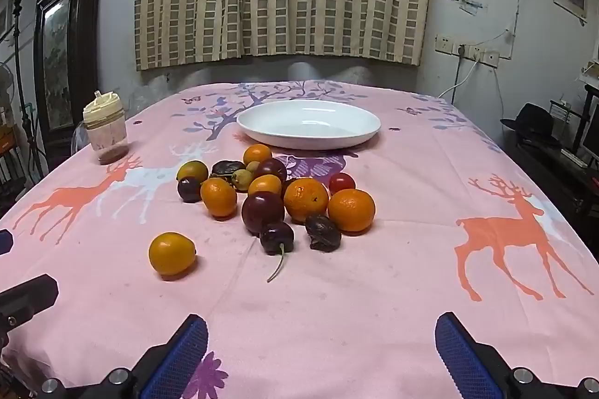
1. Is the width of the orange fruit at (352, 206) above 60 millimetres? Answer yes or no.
No.
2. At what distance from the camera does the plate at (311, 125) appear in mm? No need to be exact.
The camera is 516 millimetres from the plate at (311, 125).
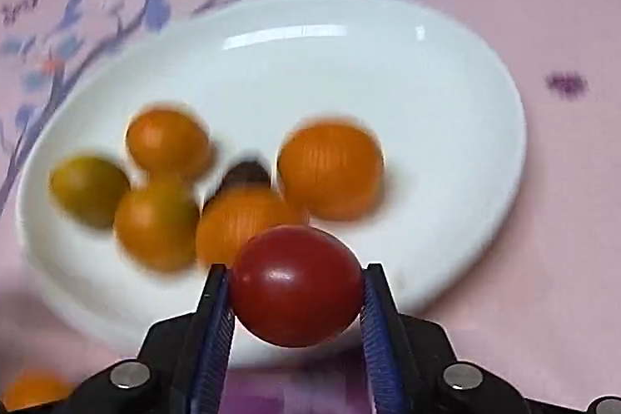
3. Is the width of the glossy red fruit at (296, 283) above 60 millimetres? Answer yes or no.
No.
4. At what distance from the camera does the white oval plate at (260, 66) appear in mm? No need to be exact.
The camera is 319 millimetres from the white oval plate at (260, 66).
